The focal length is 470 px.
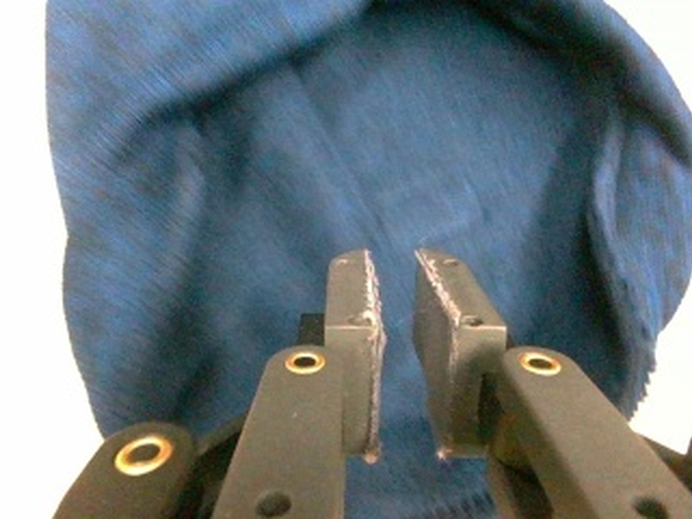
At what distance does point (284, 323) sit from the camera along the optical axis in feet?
0.501

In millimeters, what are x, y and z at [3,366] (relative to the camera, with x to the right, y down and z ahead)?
(-102, 32, 140)

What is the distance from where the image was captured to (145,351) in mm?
134

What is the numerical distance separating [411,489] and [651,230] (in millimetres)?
118

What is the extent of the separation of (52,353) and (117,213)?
0.046 m

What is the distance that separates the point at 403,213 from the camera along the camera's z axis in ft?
0.536

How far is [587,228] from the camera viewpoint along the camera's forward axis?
0.533 feet

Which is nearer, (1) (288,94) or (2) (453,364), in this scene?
(2) (453,364)

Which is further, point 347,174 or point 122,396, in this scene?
point 347,174

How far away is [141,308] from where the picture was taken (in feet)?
0.440

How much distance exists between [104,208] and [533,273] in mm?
139

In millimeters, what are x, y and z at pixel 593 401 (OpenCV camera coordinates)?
(34, 20, 64)

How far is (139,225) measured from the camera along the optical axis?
0.465 feet

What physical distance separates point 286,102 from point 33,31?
9.7cm

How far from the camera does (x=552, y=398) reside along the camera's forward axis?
6.5 centimetres

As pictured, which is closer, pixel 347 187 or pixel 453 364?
pixel 453 364

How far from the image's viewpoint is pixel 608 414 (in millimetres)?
61
